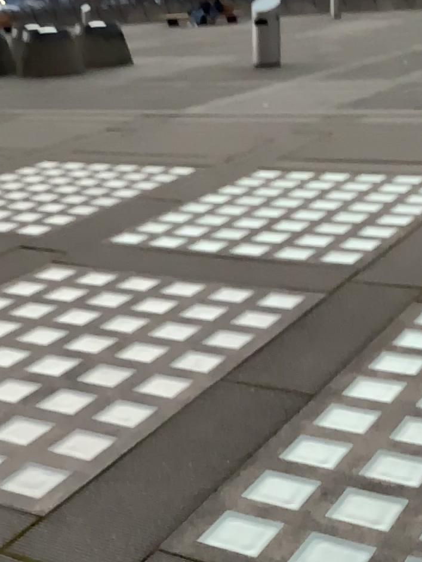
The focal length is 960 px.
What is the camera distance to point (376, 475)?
295 cm

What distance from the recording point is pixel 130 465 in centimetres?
307

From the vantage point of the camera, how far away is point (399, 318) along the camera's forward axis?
13.9 ft

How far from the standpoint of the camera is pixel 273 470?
9.86ft

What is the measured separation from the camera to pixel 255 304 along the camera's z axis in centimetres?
453

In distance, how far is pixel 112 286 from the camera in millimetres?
4914

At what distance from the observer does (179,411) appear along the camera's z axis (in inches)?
136

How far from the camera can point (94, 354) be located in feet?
13.3

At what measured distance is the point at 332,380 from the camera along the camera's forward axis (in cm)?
364
